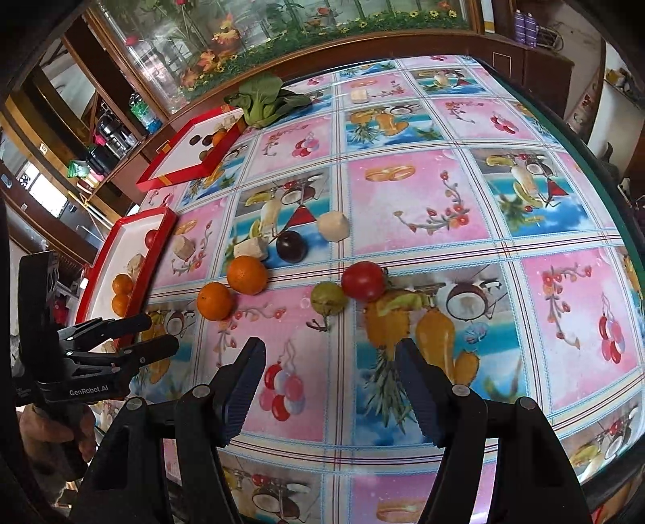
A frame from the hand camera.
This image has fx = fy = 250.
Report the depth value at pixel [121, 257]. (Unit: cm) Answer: Estimated at 34.3 cm.
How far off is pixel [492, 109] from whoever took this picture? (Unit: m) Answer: Roughly 0.255 m from the viewpoint.
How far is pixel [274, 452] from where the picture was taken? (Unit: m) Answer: About 0.151 m from the camera.
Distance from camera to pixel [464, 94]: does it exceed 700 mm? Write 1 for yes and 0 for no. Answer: 0
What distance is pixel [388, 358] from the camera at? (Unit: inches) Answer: Approximately 6.5 in.
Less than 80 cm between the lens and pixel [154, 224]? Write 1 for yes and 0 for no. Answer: 1
